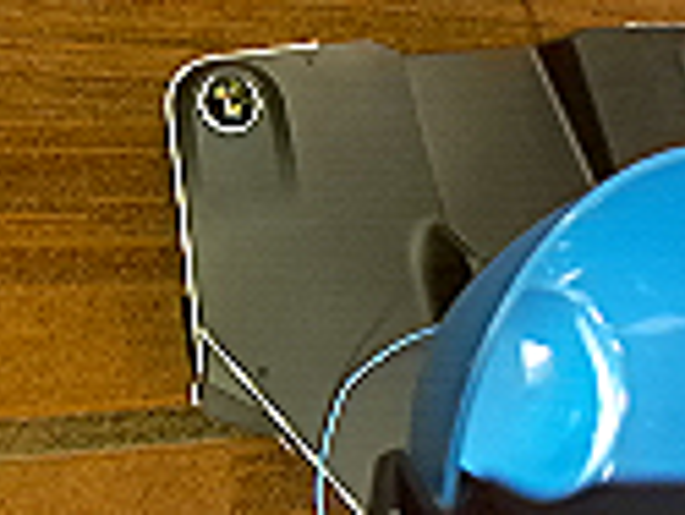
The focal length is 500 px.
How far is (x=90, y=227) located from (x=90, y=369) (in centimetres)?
19.4

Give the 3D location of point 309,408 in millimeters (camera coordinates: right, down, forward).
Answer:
(-26, 119, 390)

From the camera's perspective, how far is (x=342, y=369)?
40.1cm

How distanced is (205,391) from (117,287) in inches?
13.61

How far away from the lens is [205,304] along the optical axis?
0.396m

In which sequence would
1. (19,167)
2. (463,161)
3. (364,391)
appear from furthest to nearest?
(19,167) > (463,161) > (364,391)

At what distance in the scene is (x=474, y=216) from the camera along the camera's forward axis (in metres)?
0.487

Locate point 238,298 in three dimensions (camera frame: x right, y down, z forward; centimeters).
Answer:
(-8.5, 3.4, 40.3)

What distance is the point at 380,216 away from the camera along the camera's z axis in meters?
0.444

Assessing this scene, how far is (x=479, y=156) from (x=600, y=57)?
0.175 m

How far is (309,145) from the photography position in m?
0.448

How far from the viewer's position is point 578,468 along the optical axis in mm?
183

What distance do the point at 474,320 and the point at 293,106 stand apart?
0.366 meters

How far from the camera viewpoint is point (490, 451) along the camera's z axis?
0.173 meters

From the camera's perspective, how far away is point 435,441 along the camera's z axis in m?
0.125

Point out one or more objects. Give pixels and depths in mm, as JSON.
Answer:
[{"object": "blue bowl", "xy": [632, 342], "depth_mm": 189}]

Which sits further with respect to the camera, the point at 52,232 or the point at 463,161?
the point at 52,232

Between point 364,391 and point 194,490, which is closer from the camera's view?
point 364,391
